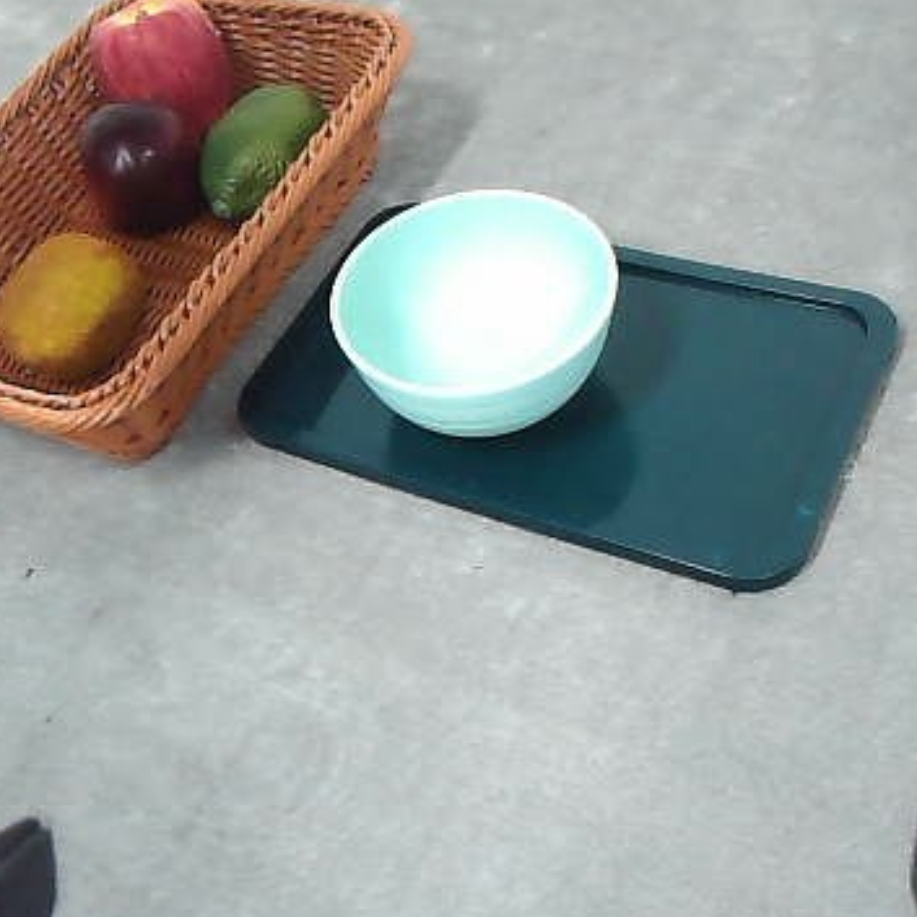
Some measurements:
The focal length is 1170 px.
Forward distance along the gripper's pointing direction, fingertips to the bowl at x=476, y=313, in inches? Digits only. 16.9
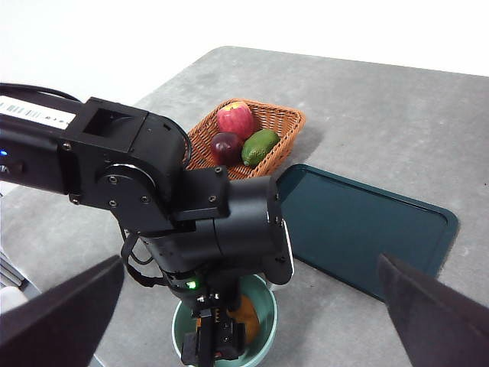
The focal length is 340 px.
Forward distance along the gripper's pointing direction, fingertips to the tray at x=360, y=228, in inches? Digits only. 12.7
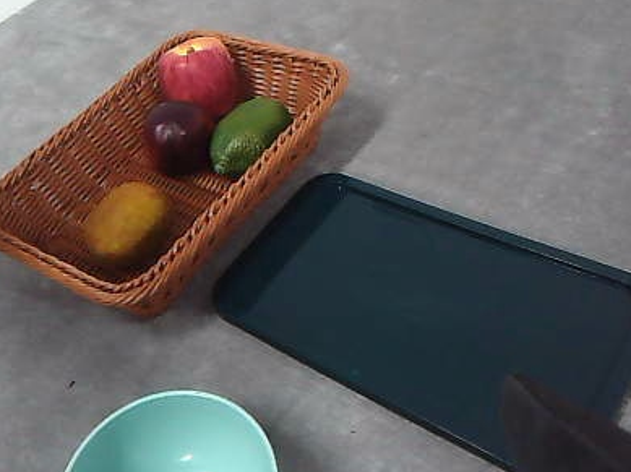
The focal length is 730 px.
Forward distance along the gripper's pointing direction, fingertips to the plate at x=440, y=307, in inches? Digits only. 13.1
